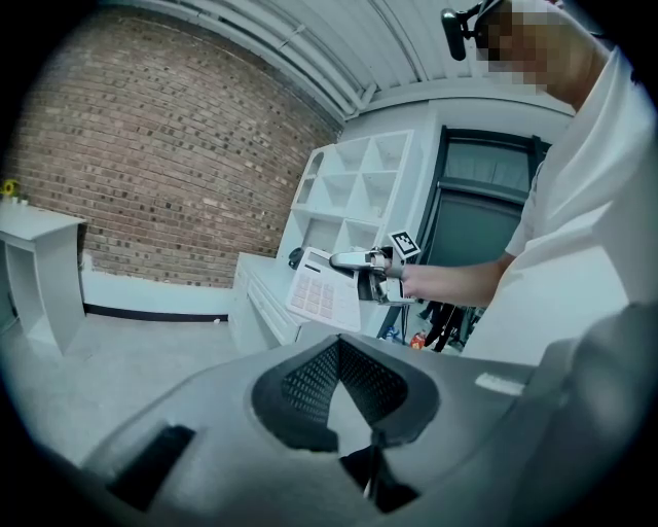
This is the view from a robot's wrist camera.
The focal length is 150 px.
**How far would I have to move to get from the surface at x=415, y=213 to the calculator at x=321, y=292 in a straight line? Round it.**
1.09 m

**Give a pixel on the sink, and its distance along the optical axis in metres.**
Can't see any sink

